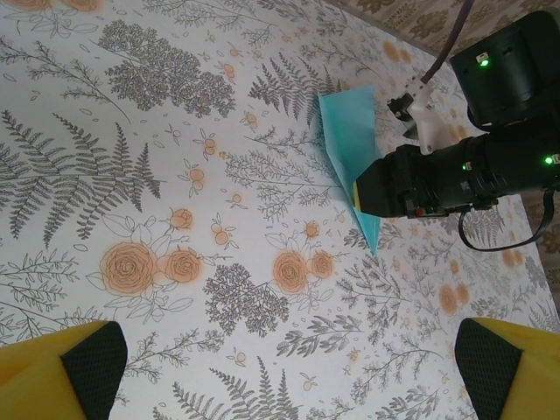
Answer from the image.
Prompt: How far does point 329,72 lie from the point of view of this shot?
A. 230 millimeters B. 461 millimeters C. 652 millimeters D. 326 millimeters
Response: B

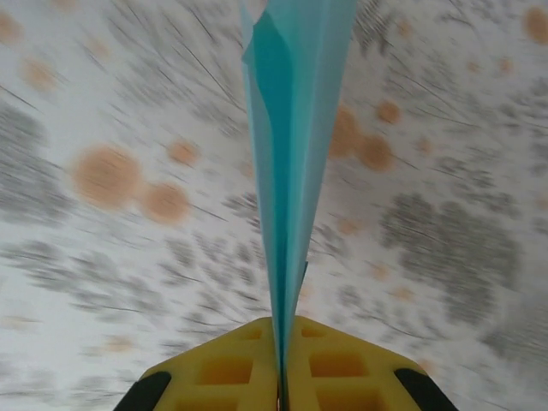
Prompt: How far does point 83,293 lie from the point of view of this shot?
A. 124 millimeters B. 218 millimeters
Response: B

